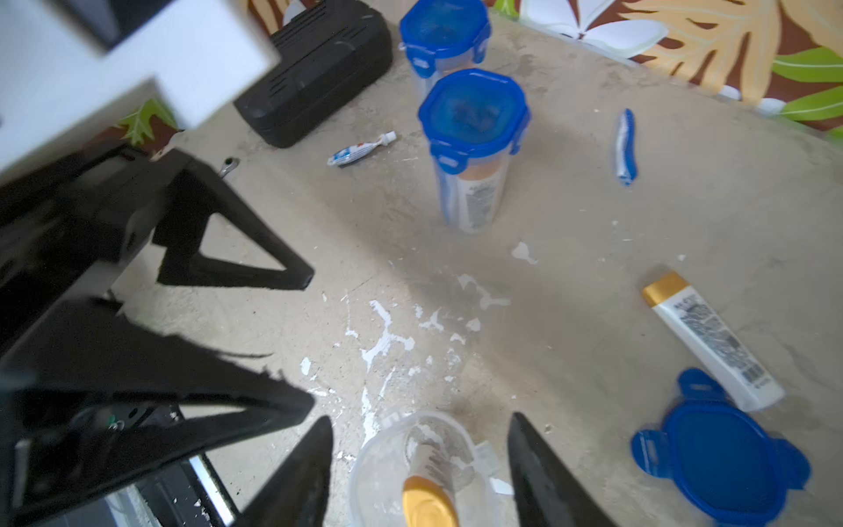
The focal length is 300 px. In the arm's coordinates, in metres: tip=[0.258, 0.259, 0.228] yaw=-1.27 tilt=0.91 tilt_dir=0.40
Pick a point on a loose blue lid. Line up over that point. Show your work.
Loose blue lid: pixel (721, 461)
Going straight down, the gripper lands at: (448, 420)
Offset right in the picture ≈ 0.229 m
Offset up in the picture ≈ -0.026 m
Picture right, in the arm's axes = (cos(yaw), sin(yaw)) = (cos(-1.27), sin(-1.27)) = (0.296, -0.955)
Picture up, in the arm's axes = (-sin(yaw), cos(yaw)) = (0.955, 0.296)
Move = offset right × picture right + offset up × picture up = 0.229 × (0.296, -0.955) + (-0.026) × (0.955, 0.296) = (0.043, -0.226) m
Target = tip + move = (0.258, 0.259) + (0.043, -0.226) = (0.301, 0.033) m
Distance to move = √(0.043² + (-0.226)²) = 0.230 m
Already lined up (within 0.02 m)? 0.230 ≥ 0.02, so no
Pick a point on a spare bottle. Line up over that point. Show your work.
Spare bottle: pixel (711, 337)
Going straight down, the gripper lands at: (448, 420)
Offset right in the picture ≈ 0.238 m
Offset up in the picture ≈ 0.066 m
Picture right, in the arm's axes = (cos(yaw), sin(yaw)) = (cos(-1.27), sin(-1.27)) = (0.296, -0.955)
Picture up, in the arm's axes = (-sin(yaw), cos(yaw)) = (0.955, 0.296)
Move = offset right × picture right + offset up × picture up = 0.238 × (0.296, -0.955) + 0.066 × (0.955, 0.296) = (0.133, -0.208) m
Target = tip + move = (0.258, 0.259) + (0.133, -0.208) = (0.391, 0.051) m
Distance to move = √(0.133² + (-0.208)²) = 0.247 m
Already lined up (within 0.02 m)? 0.247 ≥ 0.02, so no
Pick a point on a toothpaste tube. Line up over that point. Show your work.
Toothpaste tube: pixel (360, 150)
Going straight down, the gripper lands at: (448, 420)
Offset right in the picture ≈ -0.112 m
Offset up in the picture ≈ 0.312 m
Picture right, in the arm's axes = (cos(yaw), sin(yaw)) = (cos(-1.27), sin(-1.27)) = (0.296, -0.955)
Picture up, in the arm's axes = (-sin(yaw), cos(yaw)) = (0.955, 0.296)
Move = offset right × picture right + offset up × picture up = -0.112 × (0.296, -0.955) + 0.312 × (0.955, 0.296) = (0.265, 0.199) m
Target = tip + move = (0.258, 0.259) + (0.265, 0.199) = (0.523, 0.458) m
Distance to move = √(0.265² + 0.199²) = 0.331 m
Already lined up (within 0.02 m)? 0.331 ≥ 0.02, so no
